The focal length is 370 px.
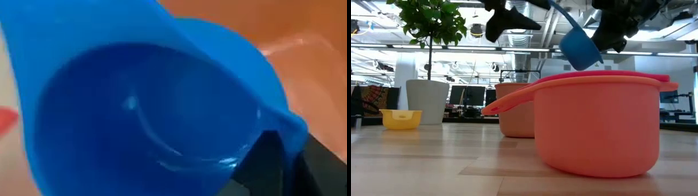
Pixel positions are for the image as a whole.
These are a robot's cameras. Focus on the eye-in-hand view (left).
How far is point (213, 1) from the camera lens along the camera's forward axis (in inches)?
10.42

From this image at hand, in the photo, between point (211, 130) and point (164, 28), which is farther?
point (211, 130)

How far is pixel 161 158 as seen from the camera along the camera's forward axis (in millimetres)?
131

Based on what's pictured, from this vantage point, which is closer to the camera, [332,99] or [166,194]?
[166,194]

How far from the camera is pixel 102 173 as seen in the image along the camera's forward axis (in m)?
0.123

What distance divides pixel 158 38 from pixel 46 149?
4.7 cm

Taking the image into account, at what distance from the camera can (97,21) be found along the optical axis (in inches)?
3.79

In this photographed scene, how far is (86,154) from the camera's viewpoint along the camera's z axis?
12.2 cm

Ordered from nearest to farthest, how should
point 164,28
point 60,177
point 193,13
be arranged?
point 164,28 < point 60,177 < point 193,13

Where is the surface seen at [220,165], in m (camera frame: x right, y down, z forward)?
(0.016, 0.023, 0.126)

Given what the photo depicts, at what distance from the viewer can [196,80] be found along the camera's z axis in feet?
0.395

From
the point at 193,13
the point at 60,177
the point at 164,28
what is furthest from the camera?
the point at 193,13

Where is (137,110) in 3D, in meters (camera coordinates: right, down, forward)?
(-0.012, 0.004, 0.129)

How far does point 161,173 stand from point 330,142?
169 millimetres

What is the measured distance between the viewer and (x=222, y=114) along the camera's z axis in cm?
12.1

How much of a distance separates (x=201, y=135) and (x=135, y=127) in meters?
0.022

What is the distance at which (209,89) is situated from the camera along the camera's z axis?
4.71 inches

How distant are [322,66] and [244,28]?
0.232 feet

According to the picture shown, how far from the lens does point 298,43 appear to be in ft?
0.993

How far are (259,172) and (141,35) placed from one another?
44 mm

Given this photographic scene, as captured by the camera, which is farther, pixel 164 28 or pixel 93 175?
pixel 93 175

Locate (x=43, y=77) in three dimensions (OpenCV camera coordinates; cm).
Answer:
(-3.3, -0.5, 10.4)
